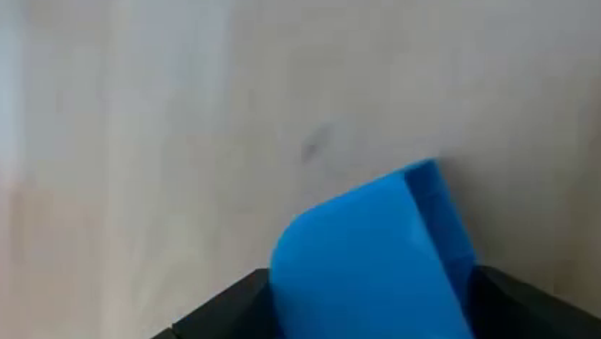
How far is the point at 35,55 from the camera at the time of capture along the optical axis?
166 mm

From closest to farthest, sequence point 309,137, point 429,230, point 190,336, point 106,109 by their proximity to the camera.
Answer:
point 190,336 → point 429,230 → point 309,137 → point 106,109

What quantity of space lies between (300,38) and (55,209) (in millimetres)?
119

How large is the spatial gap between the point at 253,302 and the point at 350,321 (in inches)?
0.79

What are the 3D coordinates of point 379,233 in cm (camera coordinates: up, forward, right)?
(-1.2, 8.8, 1.5)

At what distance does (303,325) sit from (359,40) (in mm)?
65

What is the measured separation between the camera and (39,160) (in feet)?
0.577

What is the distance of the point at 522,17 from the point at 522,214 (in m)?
0.040

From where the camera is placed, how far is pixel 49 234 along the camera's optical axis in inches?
7.14

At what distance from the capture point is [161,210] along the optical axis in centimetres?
15.0

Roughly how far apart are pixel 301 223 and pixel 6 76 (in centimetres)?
14.2

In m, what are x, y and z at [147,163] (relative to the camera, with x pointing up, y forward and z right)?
(0.002, 0.149, -0.048)

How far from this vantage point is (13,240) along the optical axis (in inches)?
7.64

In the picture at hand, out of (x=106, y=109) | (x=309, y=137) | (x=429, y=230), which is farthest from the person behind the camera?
(x=106, y=109)

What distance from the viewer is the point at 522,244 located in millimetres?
98

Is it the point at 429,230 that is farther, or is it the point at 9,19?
the point at 9,19

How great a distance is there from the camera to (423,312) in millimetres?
85

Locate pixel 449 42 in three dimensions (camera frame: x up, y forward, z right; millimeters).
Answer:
(27, 99, 32)

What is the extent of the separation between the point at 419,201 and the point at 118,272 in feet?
0.386

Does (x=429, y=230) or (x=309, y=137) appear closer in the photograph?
(x=429, y=230)

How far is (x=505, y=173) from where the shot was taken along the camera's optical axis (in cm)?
9.8

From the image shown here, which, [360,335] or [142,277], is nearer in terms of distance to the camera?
[360,335]

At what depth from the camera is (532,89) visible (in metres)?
0.093
